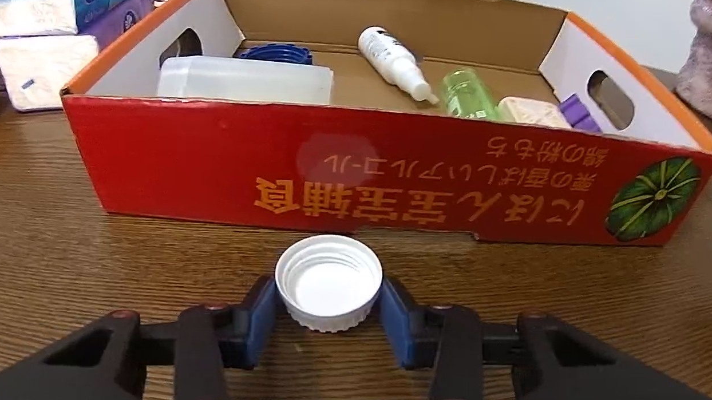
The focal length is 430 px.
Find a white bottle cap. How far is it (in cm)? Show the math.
Pixel: (327, 277)
Edge pixels: (329, 234), (329, 331)
Span in pixels = 331 - 234 = 97 px
Physical span ≈ 3.8 cm
Distance from the camera = focal length * physical span / span in pixels = 430 * 3.8 / 97 = 16.8 cm
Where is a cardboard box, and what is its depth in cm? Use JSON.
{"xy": [375, 158], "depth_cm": 16.7}
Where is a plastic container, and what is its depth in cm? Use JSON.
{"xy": [216, 78], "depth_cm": 18.6}
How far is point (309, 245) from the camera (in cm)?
16.5
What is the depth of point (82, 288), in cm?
16.5
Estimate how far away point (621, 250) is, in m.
0.195
